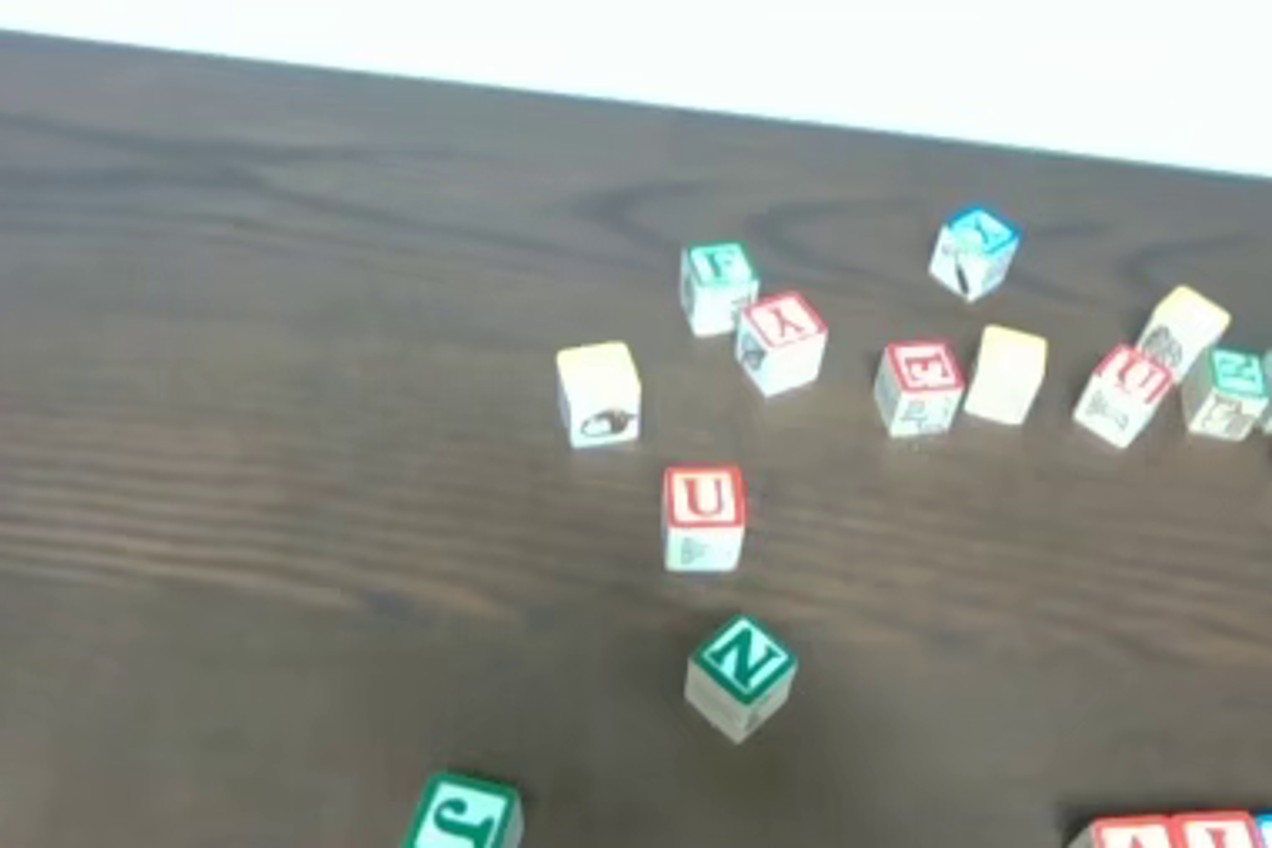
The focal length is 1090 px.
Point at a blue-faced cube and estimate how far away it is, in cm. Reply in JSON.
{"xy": [979, 242], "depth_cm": 54.5}
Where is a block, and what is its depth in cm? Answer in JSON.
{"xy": [459, 846], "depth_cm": 34.0}
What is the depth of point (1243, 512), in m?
0.503
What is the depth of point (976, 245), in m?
0.544
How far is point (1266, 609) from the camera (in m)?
0.472
